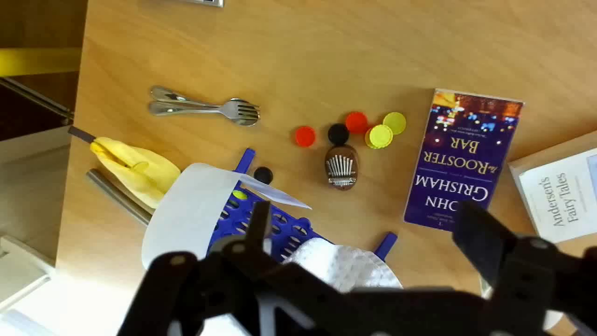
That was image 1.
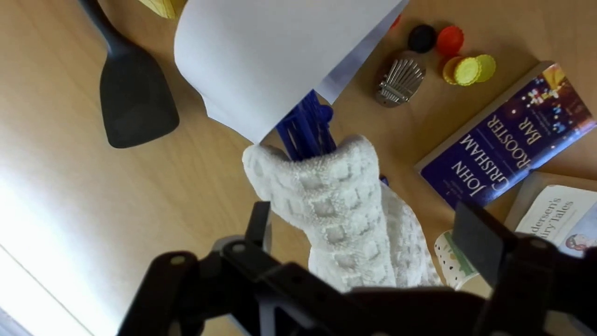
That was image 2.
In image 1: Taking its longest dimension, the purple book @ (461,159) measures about 0.189 meters.
